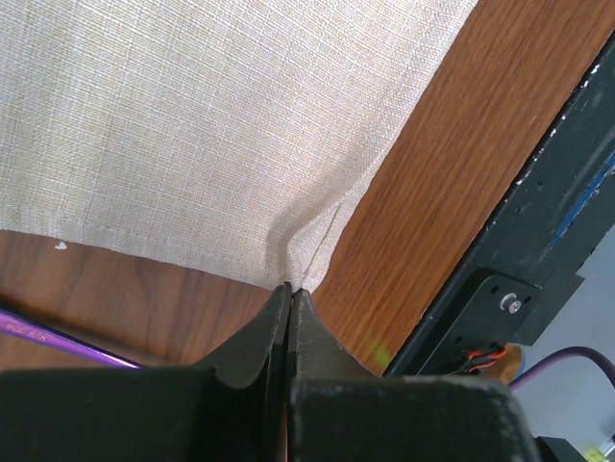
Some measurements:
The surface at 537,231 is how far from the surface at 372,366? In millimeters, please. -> 133
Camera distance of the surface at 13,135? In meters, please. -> 0.11
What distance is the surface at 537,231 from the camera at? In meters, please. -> 0.23
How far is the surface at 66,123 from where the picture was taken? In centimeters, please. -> 11
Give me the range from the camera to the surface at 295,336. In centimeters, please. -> 9
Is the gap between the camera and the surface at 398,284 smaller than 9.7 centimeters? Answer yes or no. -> No.
